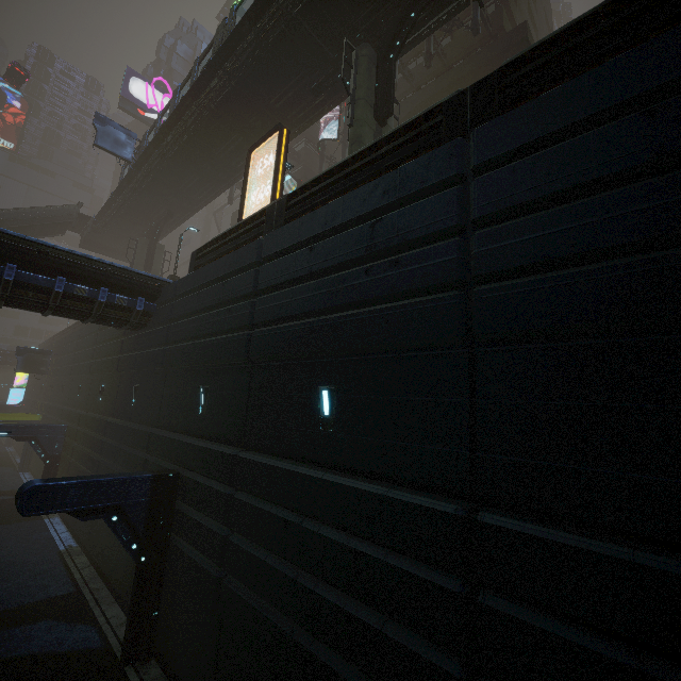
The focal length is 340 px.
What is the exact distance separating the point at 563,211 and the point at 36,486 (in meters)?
11.9

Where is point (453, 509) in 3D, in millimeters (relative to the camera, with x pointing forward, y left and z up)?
(4762, -1585, -2359)

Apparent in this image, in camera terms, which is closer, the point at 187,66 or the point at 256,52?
the point at 256,52

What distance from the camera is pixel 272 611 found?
680cm

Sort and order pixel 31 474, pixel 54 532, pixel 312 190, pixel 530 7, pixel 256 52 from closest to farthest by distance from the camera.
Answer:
pixel 312 190 → pixel 256 52 → pixel 54 532 → pixel 530 7 → pixel 31 474

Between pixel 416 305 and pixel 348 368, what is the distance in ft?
6.35

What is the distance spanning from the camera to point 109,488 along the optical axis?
29.8ft

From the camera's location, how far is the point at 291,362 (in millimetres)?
8133

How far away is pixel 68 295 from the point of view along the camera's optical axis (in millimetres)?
12812

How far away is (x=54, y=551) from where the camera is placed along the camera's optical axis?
50.5ft

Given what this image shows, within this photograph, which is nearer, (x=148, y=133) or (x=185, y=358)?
(x=185, y=358)

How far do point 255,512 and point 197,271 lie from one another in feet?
28.7

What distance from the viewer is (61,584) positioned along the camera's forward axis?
12820mm

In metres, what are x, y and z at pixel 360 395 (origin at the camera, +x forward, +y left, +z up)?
(6.50, -0.38, -1.05)

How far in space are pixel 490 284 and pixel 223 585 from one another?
340 inches

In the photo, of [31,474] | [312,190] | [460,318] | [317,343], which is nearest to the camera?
[460,318]

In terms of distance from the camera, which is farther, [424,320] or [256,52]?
[256,52]

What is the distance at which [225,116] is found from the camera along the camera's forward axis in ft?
64.3

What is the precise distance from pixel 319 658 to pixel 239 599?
8.23 ft

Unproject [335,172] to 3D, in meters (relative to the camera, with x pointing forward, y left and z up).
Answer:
(8.84, 0.12, 4.35)

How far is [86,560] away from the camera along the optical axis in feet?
48.6

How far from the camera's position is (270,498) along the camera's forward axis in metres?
7.37

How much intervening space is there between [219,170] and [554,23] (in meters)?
83.9
